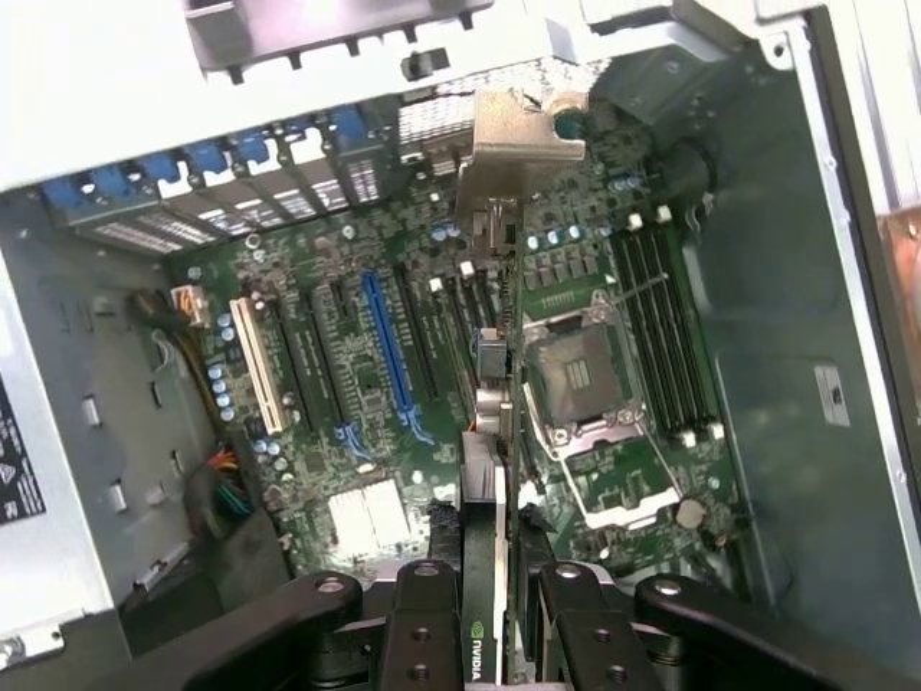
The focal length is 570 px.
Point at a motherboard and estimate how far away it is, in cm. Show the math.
Pixel: (343, 320)
Edges: (255, 458), (693, 312)
Size in the image = sqrt((693 - 255)^2 + (458 - 312)^2) = 462 px
True size ≈ 30.4 cm
Distance from the camera = focal length * true size / size in the image = 570 * 30.4 / 462 = 37.5 cm
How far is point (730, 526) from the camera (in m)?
0.391
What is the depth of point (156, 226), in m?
0.286
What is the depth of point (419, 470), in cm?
37.0
